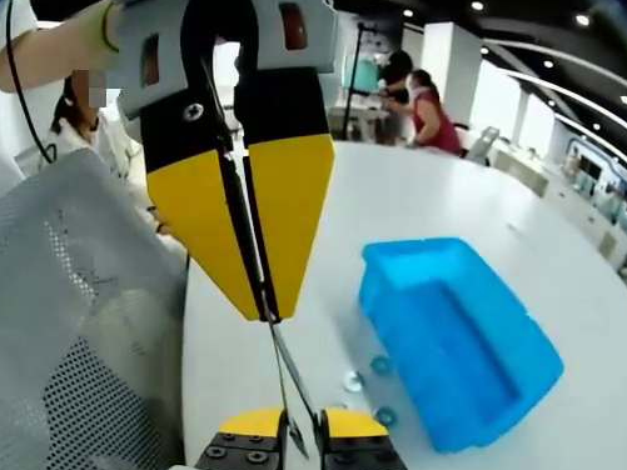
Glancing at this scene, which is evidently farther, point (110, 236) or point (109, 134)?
point (109, 134)

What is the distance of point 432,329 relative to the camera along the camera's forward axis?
0.681 feet

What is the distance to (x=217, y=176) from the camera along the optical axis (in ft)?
0.212

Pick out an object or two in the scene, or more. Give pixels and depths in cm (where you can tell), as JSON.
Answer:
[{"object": "blue container", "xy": [462, 331], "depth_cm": 20.7}, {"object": "desk", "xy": [487, 205], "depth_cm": 51.9}, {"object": "tweezers", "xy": [283, 376]}]

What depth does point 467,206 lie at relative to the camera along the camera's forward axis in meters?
0.477

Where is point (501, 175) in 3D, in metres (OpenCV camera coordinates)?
(0.778, -0.283, 0.890)

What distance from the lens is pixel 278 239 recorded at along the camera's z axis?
0.070 meters

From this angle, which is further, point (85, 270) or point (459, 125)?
point (459, 125)

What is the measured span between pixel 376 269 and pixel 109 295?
0.206 meters

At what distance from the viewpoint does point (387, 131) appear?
2.468 meters

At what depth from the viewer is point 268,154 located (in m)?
0.065

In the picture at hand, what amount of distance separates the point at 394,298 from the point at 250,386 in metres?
0.118

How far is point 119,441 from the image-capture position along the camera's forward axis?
91 mm

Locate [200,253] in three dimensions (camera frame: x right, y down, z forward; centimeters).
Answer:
(-3.0, 0.4, 6.7)

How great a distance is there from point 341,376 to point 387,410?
1.65 inches

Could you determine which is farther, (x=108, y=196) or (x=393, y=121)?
(x=393, y=121)

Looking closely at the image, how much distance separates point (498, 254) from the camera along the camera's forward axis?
0.342m

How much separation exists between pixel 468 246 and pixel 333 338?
0.162 m
